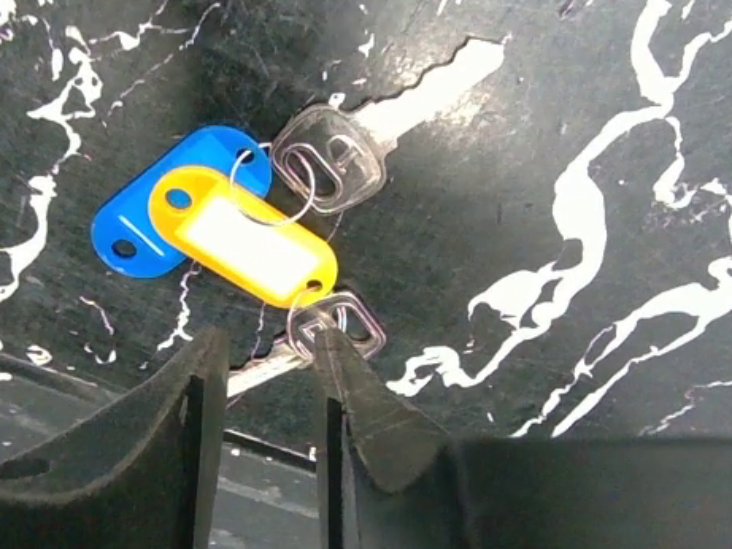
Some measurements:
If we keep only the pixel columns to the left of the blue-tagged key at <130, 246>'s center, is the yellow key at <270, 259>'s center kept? No.
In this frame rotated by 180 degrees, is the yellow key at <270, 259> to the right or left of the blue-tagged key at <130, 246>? Left.
